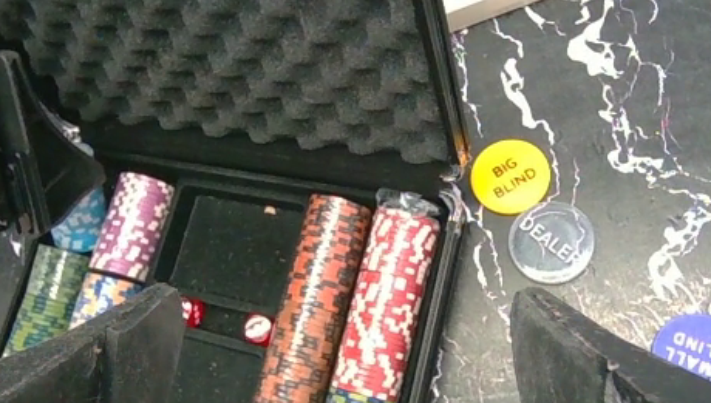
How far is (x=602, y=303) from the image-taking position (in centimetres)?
37.9

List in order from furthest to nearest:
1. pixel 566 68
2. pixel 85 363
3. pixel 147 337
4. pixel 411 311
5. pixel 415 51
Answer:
1. pixel 566 68
2. pixel 411 311
3. pixel 415 51
4. pixel 147 337
5. pixel 85 363

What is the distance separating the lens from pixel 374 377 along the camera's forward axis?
36.1 cm

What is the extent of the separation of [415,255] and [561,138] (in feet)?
0.409

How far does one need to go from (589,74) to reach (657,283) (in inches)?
5.47

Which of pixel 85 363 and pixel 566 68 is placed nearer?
pixel 85 363

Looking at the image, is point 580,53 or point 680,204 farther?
point 580,53

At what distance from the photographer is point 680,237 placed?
1.236ft

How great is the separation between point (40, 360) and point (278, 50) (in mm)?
280

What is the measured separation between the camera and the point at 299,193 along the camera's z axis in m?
0.430

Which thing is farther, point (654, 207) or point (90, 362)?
point (654, 207)

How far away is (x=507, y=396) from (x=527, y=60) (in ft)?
0.707

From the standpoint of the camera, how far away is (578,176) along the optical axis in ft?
1.332

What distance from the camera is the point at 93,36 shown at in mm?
399

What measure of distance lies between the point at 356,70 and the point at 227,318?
0.190m

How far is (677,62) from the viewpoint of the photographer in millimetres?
409

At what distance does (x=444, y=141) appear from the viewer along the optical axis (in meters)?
0.370

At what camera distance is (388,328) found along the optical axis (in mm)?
368

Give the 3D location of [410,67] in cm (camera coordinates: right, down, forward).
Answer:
(2.7, -6.5, 32.4)

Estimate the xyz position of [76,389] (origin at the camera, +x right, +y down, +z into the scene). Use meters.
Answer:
(-0.041, 0.028, 0.099)

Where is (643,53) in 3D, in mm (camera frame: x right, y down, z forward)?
(182, -93, 418)

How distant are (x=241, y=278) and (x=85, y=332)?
1.111 feet

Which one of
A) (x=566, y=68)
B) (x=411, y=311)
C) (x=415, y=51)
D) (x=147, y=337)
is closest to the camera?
(x=147, y=337)
